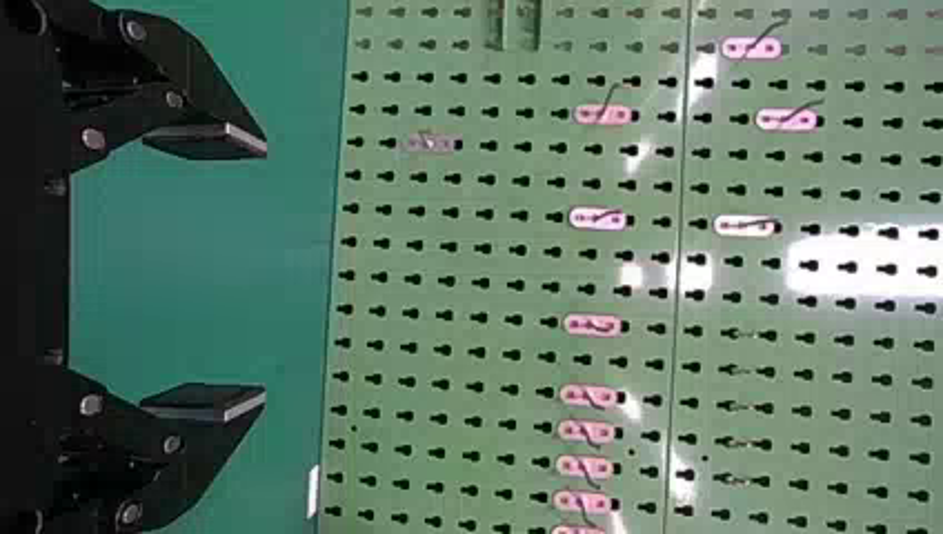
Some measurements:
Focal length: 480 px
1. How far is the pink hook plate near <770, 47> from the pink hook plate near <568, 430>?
25 inches
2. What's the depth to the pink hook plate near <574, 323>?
28 inches
